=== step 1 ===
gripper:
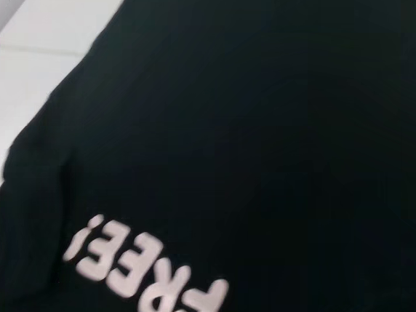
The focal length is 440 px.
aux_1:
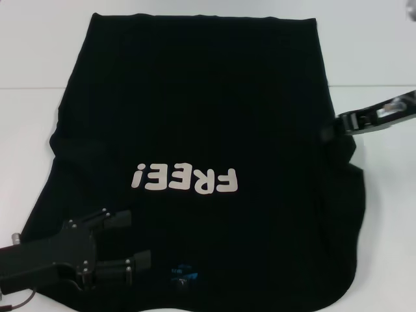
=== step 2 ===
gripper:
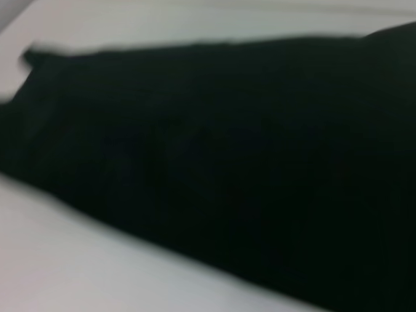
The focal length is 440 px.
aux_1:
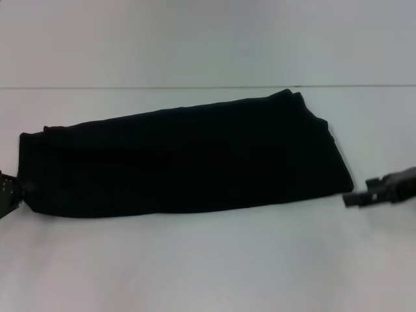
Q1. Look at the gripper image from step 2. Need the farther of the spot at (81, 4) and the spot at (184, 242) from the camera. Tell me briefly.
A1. The spot at (81, 4) is further.

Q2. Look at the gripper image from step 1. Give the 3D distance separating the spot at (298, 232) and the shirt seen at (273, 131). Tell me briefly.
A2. That's roughly 104 millimeters.

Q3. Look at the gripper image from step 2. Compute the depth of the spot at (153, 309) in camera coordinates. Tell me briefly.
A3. 308 millimeters, roughly.

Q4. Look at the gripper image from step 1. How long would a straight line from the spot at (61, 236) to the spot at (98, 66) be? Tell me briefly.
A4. Estimated: 236 millimeters.

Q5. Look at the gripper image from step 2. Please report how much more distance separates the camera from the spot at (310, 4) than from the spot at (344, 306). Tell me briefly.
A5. By about 194 millimeters.

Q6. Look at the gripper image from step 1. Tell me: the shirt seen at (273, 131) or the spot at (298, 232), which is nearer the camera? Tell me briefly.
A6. The spot at (298, 232), I think.

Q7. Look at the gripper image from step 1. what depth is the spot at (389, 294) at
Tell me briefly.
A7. About 285 millimeters.

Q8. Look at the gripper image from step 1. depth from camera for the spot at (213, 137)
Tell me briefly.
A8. Estimated at 428 millimeters.

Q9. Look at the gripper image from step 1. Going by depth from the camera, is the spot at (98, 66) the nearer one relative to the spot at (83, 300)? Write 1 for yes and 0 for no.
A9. 0

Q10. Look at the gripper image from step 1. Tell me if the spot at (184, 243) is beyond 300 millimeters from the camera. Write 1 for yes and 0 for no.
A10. 1

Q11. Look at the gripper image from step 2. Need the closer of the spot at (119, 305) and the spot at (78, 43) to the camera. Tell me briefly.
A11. That's the spot at (119, 305).

